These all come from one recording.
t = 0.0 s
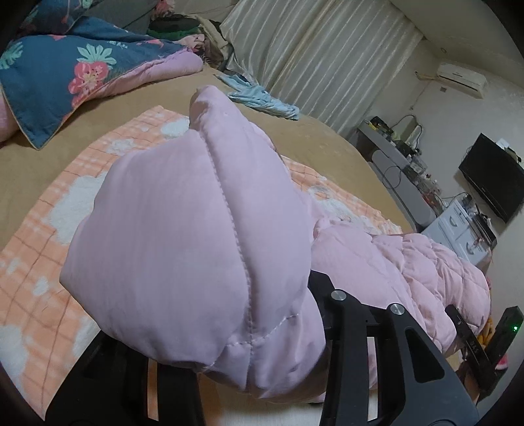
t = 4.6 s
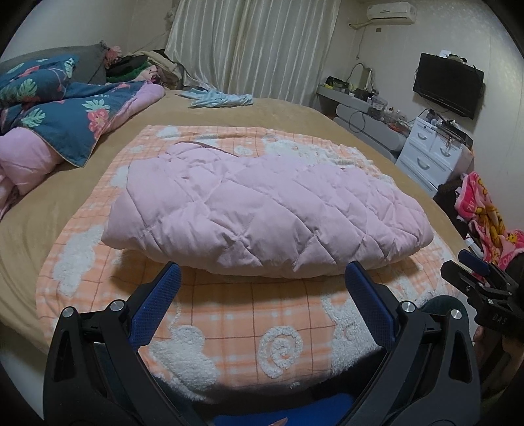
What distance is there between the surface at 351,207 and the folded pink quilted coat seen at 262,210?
My estimate is 6.1 in.

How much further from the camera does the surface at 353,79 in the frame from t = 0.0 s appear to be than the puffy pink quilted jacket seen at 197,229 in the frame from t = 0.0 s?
I'd say 78.7 in.

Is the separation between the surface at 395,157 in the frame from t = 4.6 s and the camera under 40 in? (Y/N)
N.

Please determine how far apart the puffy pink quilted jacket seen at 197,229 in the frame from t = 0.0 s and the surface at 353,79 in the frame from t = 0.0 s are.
Straight line: 113.7 in.

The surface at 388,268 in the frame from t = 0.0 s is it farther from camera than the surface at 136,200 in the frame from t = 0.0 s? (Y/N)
Y.

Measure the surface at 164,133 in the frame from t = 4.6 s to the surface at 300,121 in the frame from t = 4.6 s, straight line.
About 32.7 in, straight-line.

